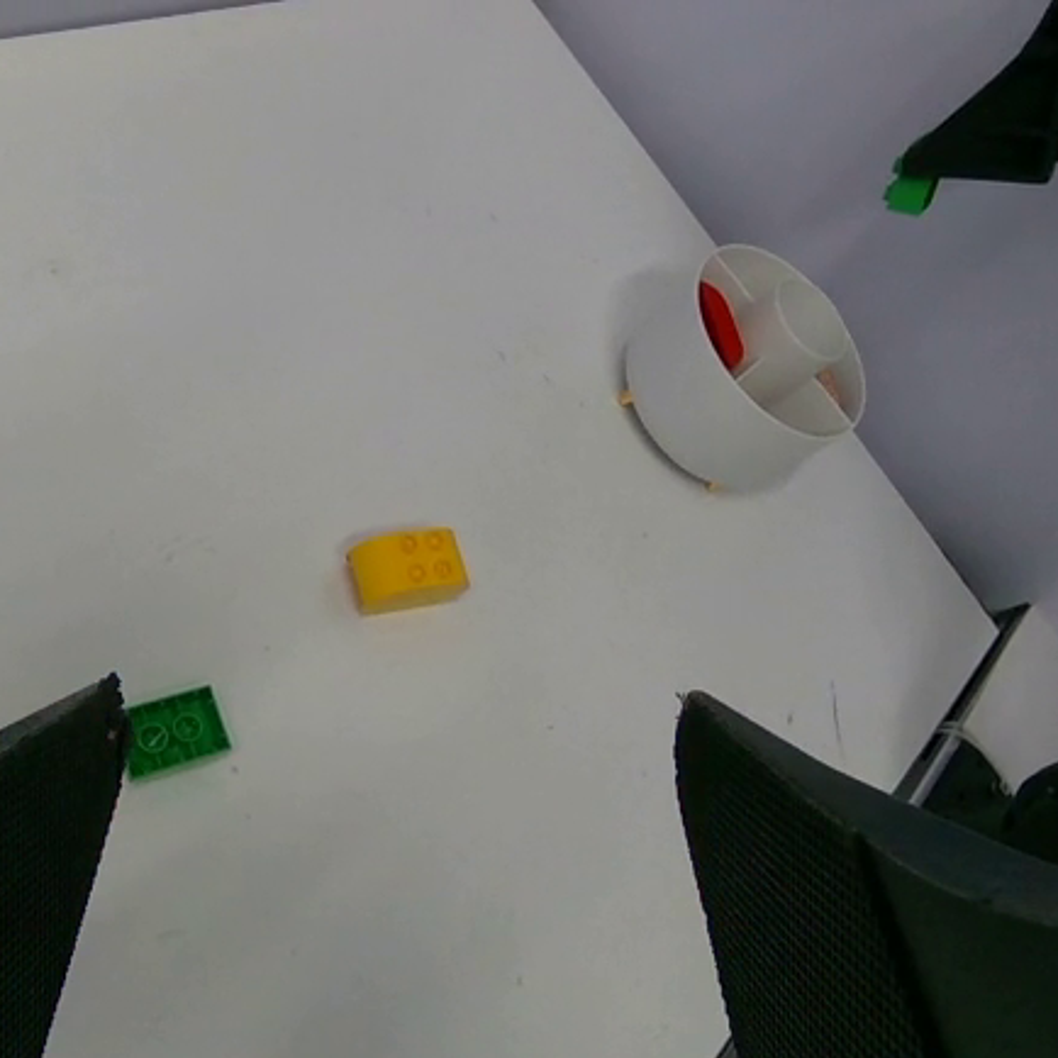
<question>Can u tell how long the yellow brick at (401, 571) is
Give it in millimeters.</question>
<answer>approx. 58 mm</answer>
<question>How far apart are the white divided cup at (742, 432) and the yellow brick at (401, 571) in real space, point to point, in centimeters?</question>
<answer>approx. 25.7 cm</answer>
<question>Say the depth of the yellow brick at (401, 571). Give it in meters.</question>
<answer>approx. 0.489 m</answer>
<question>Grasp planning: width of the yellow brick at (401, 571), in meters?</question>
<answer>approx. 0.038 m</answer>
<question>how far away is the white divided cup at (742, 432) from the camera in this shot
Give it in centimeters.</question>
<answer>approx. 60.2 cm</answer>
